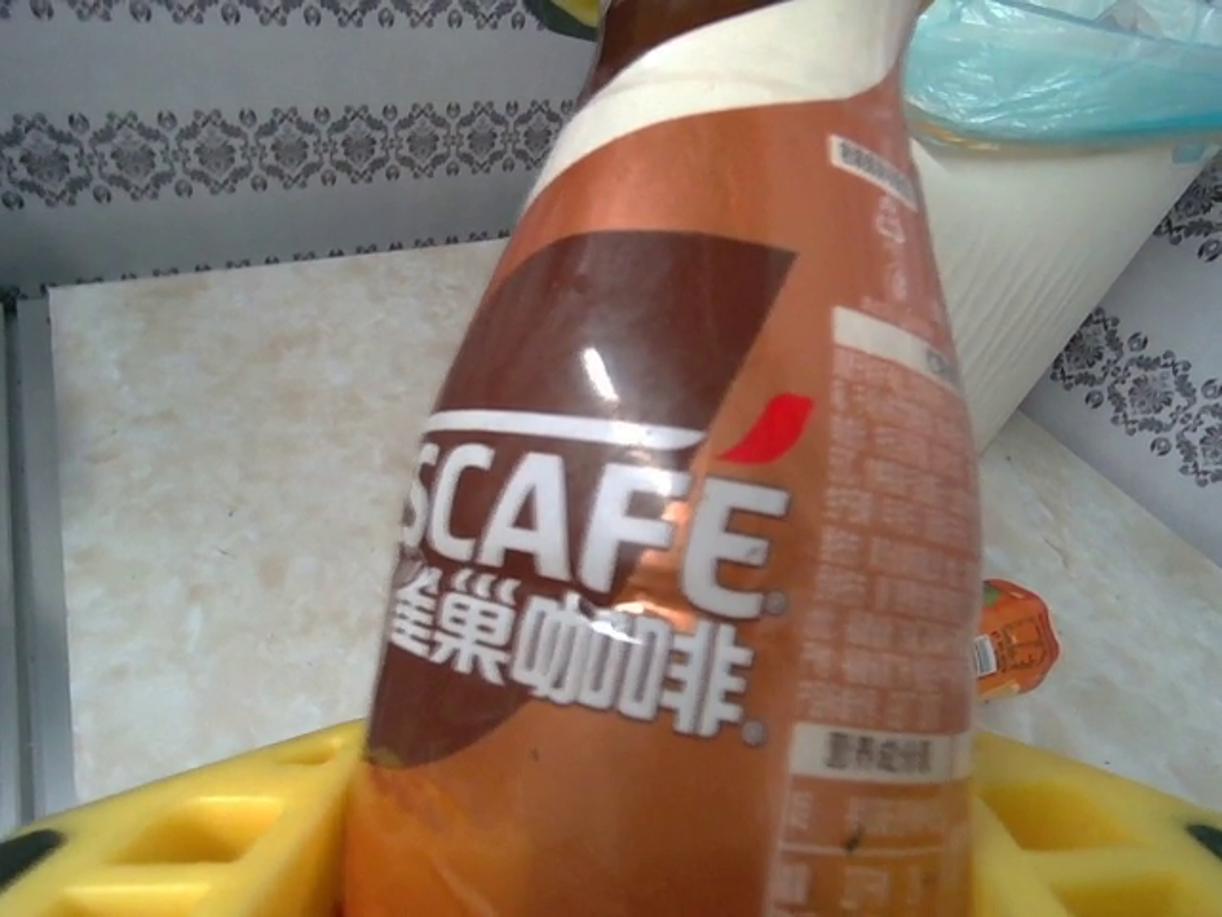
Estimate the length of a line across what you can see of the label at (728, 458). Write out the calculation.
True size ≈ 5.3 cm
Opposite edges: (419, 458), (976, 458)
Apparent size = 976 − 419 = 557 px
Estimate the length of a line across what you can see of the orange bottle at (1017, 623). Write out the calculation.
True size ≈ 5.6 cm
Opposite edges: (1017, 585), (1017, 692)
Apparent size = 692 − 585 = 107 px
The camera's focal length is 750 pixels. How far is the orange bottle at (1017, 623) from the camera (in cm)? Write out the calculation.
Distance = focal length × true size ÷ apparent size = 750 × 5.6 ÷ 107 = 39.3 cm
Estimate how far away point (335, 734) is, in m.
0.08
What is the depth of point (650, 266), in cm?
6.5
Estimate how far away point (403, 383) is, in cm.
55.2
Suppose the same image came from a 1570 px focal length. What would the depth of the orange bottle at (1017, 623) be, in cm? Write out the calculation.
Distance = focal length × true size ÷ apparent size = 1570 × 5.6 ÷ 107 = 82.2 cm
